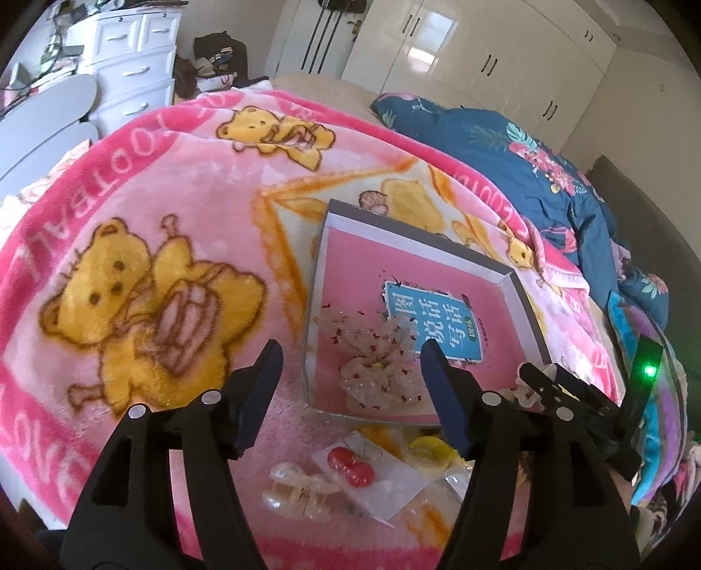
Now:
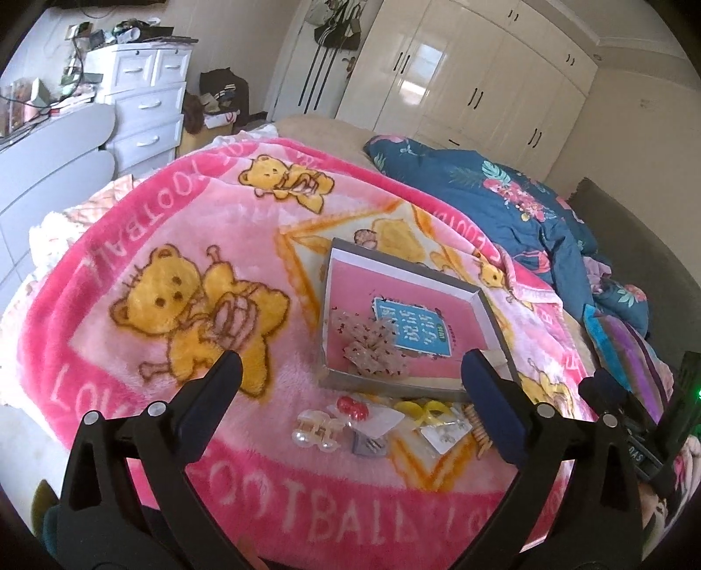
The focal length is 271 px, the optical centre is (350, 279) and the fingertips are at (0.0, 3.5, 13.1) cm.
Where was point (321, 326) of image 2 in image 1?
[309, 327]
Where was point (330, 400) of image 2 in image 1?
[318, 443]
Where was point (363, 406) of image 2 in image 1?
[366, 466]
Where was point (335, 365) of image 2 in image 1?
[326, 397]
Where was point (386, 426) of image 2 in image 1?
[401, 496]
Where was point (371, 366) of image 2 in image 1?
[379, 401]
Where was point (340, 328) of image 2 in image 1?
[335, 335]
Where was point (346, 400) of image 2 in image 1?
[341, 454]
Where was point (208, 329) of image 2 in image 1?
[147, 337]
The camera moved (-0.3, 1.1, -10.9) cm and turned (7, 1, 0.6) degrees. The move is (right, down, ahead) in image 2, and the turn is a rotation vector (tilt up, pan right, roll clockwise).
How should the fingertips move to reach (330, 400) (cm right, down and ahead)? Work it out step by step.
In image 1: (318, 443)
Lens distortion: too large to triangulate
Depth ≈ 26.2 cm
Right of the camera ≈ -2.1 cm
Down from the camera ≈ 12.7 cm
Offset = (right, down, depth) − fingertips = (-2.1, 12.7, 26.2) − (0.0, 3.5, 13.1) = (-2.1, 9.2, 13.1) cm
Would the fingertips close on that exact spot? no
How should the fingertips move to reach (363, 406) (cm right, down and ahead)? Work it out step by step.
In image 1: (366, 466)
Lens distortion: too large to triangulate
Depth ≈ 22.5 cm
Right of the camera ≈ 1.2 cm
Down from the camera ≈ 11.5 cm
Offset = (right, down, depth) − fingertips = (1.2, 11.5, 22.5) − (0.0, 3.5, 13.1) = (1.2, 8.0, 9.4) cm
Would the fingertips close on that exact spot? no
